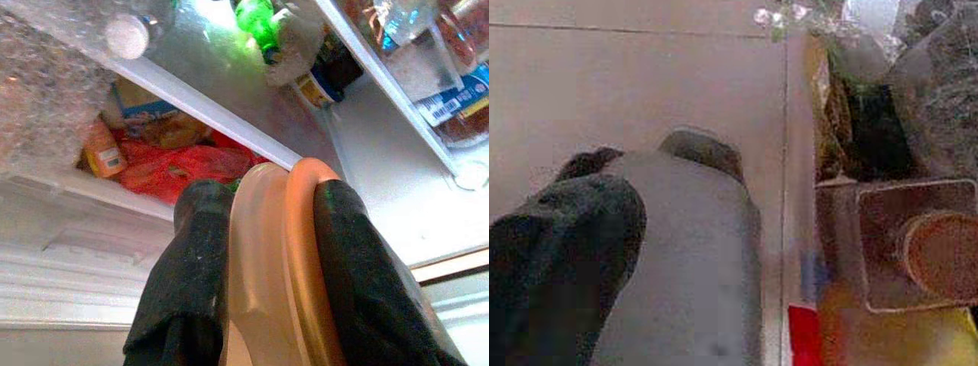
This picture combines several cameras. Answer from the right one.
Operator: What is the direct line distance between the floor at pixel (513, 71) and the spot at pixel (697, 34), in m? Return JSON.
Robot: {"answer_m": 0.184}
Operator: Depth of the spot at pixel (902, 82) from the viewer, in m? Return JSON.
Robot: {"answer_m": 0.353}
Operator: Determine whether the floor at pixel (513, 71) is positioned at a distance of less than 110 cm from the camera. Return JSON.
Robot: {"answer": true}
